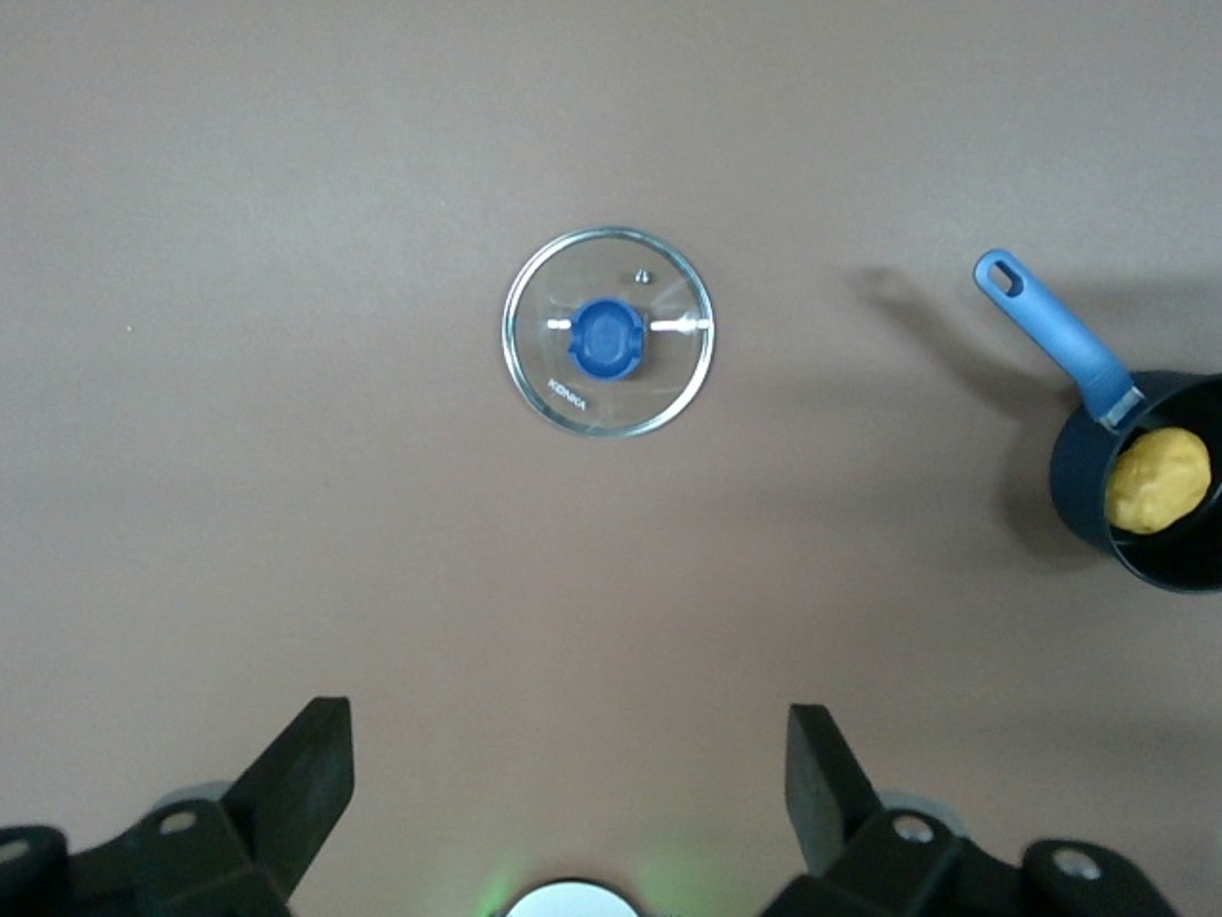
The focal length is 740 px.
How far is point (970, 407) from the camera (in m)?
0.622
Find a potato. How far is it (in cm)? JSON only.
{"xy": [1159, 480], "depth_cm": 57.8}
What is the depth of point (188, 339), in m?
0.621
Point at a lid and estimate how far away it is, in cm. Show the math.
Location: (659, 383)
Endpoints: (501, 333), (715, 333)
Span in pixels = 715 − 501 = 214 px
True span ≈ 17.7 cm
Depth = focal length × true span ÷ span in pixels = 740 × 17.7 ÷ 214 = 61.2 cm
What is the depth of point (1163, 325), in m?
0.605
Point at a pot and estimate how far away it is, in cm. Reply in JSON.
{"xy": [1074, 469], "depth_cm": 59.2}
